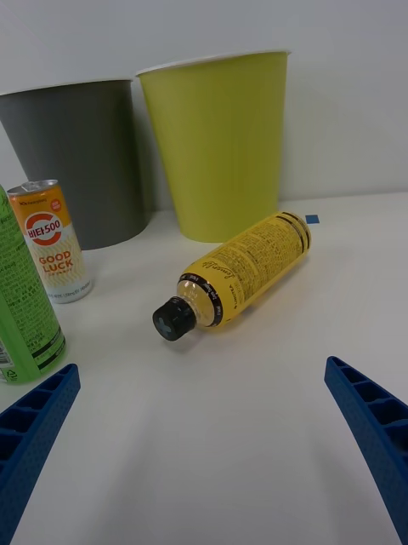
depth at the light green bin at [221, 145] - 41.3 centimeters
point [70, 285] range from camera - 37.9 centimeters
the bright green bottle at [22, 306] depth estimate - 25.7 centimeters
